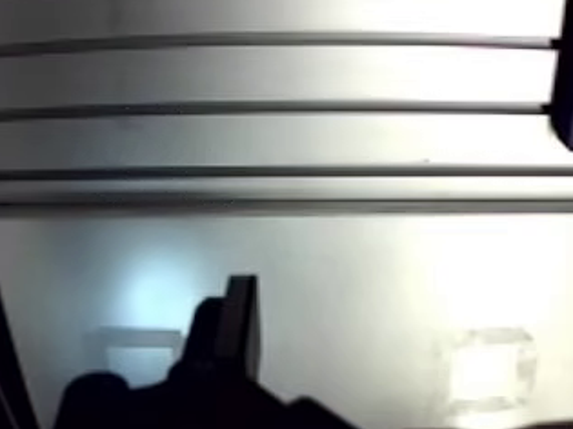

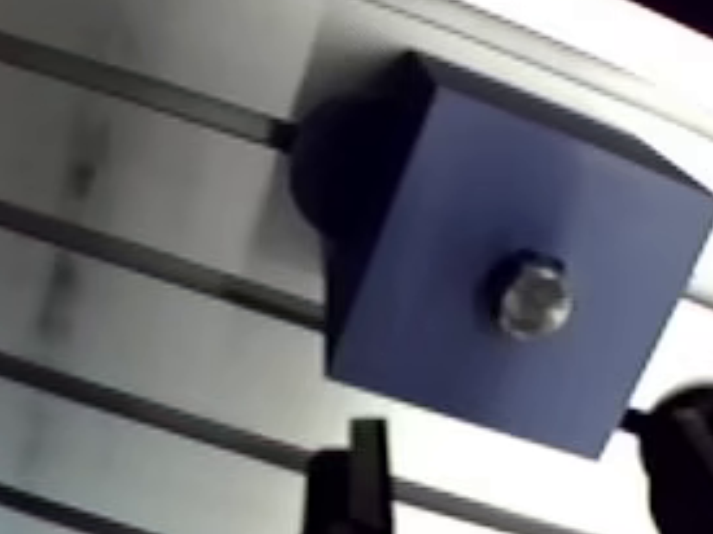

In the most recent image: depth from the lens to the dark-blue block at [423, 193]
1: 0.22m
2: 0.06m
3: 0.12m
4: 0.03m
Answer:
1
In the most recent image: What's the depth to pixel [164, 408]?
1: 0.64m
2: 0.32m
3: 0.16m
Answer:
2
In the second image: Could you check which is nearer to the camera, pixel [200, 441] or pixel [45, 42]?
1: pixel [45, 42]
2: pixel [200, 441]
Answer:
1
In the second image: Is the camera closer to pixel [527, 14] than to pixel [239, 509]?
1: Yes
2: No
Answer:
1
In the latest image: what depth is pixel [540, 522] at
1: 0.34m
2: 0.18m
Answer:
1
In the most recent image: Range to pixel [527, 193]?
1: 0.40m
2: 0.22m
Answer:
2
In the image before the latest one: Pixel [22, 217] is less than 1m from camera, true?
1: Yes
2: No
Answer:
1
